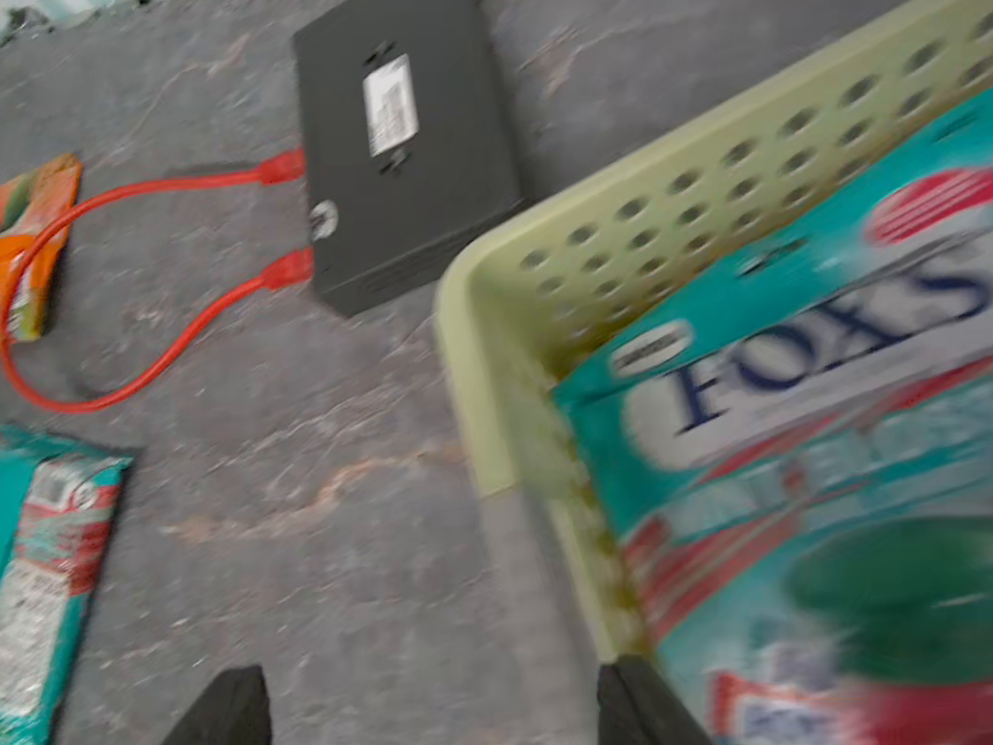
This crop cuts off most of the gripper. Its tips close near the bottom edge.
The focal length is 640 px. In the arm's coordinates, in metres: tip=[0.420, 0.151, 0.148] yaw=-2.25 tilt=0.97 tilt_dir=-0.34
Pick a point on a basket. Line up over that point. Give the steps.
Basket: at (554, 281)
Where the gripper would land: (537, 702)
Offset right in the image ≈ 0.007 m
Offset up in the image ≈ 0.105 m
Image right, in the arm's axes = (cos(yaw), sin(yaw)) = (cos(-2.25), sin(-2.25)) = (-0.628, -0.778)
Image up, in the arm's axes = (-sin(yaw), cos(yaw)) = (0.778, -0.628)
Move = offset right × image right + offset up × image up = 0.007 × (-0.628, -0.778) + 0.105 × (0.778, -0.628) = (0.077, -0.071) m
New position = tip + move = (0.420, 0.151) + (0.077, -0.071) = (0.497, 0.080) m
Distance to move = √(0.077² + (-0.071)²) = 0.105 m
Lined up before the move (within 0.02 m)? 0.105 ≥ 0.02, so no
